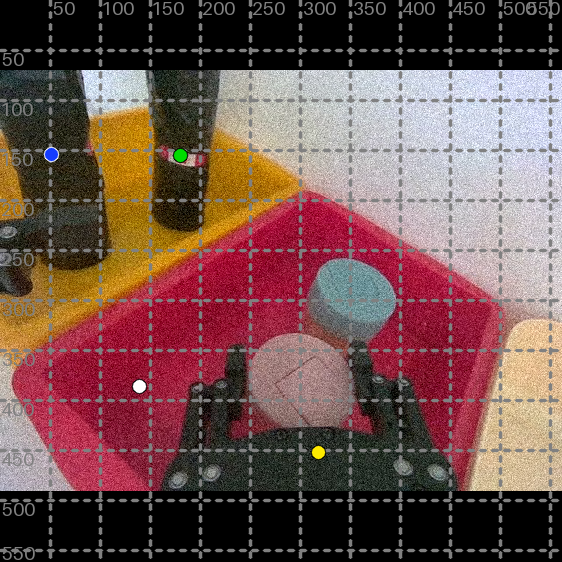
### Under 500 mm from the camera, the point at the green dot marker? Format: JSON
{"estimate": true}

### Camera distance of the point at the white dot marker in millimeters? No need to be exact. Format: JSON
{"estimate_mm": 205}

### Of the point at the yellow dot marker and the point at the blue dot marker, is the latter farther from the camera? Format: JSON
{"estimate": true}

